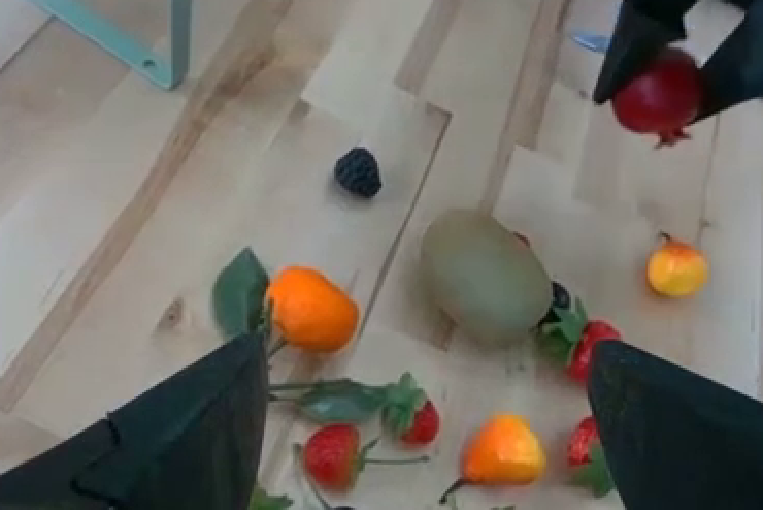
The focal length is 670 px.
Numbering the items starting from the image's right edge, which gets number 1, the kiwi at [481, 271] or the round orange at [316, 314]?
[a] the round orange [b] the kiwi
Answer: b
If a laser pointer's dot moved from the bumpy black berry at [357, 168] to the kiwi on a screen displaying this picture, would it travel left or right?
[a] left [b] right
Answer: b
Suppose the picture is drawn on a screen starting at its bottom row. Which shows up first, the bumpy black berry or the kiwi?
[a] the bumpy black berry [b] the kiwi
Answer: b
